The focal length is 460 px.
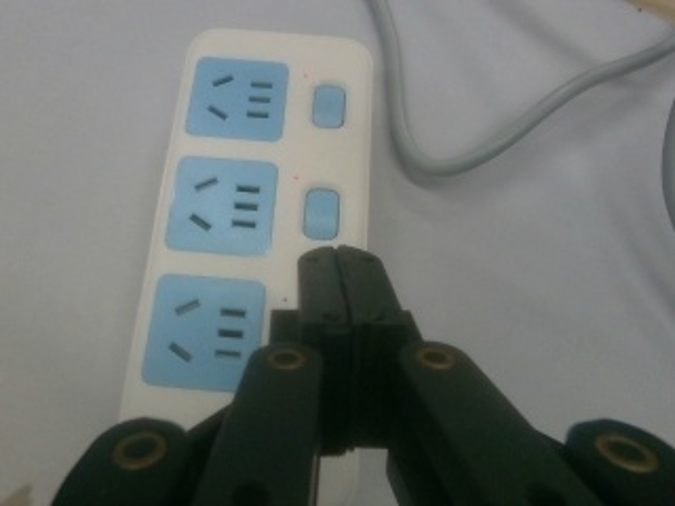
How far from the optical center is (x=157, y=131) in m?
0.19

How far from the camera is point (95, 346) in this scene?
6.26 inches

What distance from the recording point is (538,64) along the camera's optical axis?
0.22 metres

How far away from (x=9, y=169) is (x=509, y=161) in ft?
0.68

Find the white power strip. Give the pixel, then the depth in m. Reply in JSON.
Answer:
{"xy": [243, 222], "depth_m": 0.149}

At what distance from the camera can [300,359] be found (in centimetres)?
7.2

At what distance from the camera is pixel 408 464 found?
0.07 meters

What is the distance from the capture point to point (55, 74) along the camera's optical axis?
0.19 m

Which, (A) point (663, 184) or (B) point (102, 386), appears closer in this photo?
(B) point (102, 386)

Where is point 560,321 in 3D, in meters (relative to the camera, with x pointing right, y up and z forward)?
(0.084, -0.026, 0.182)

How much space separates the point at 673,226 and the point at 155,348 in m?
0.19

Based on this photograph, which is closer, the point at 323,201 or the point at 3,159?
the point at 323,201

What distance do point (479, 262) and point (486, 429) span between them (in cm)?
13.3

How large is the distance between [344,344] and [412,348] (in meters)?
0.01

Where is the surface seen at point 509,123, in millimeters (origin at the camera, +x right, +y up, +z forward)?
(74, 56, 206)

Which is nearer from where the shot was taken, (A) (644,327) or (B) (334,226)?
(B) (334,226)

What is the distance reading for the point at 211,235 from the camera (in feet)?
0.48

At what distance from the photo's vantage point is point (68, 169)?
0.18 metres
